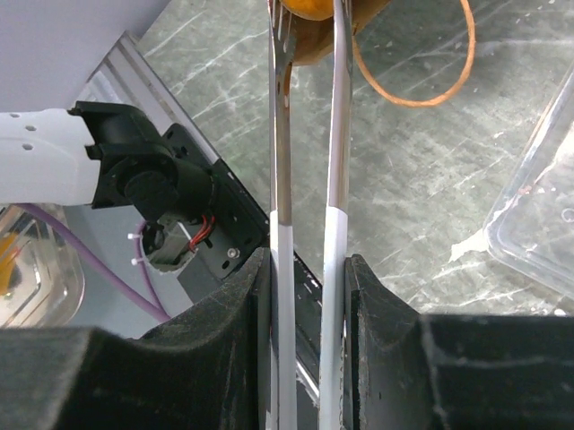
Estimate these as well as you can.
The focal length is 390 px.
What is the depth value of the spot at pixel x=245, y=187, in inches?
17.2 in
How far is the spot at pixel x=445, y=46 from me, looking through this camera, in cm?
35.0 cm
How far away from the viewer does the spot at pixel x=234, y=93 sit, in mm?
467 mm
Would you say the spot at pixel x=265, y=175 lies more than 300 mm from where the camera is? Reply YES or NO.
YES
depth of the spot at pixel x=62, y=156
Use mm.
296 mm
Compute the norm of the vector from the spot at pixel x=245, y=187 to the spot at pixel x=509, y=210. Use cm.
26.6 cm
